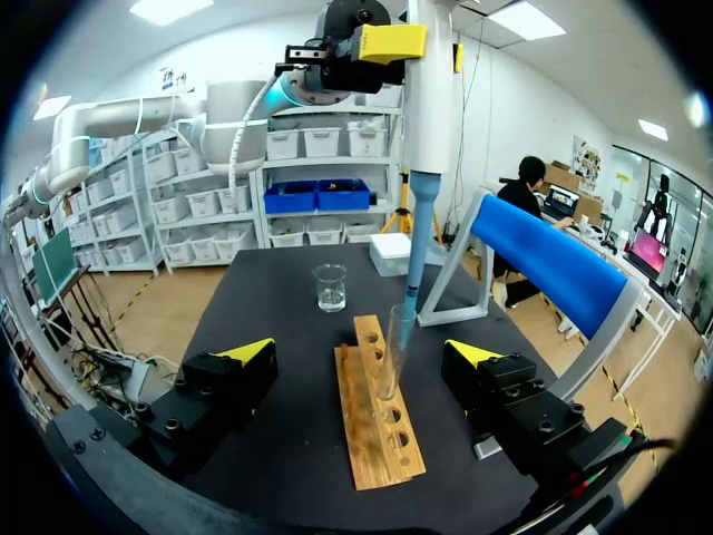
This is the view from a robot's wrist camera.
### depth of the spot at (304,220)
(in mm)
2193

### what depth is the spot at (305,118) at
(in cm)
184.4

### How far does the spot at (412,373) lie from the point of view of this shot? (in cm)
34.7

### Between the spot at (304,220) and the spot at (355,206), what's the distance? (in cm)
61.7

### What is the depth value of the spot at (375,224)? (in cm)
231.8

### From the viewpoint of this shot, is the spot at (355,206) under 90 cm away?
No.

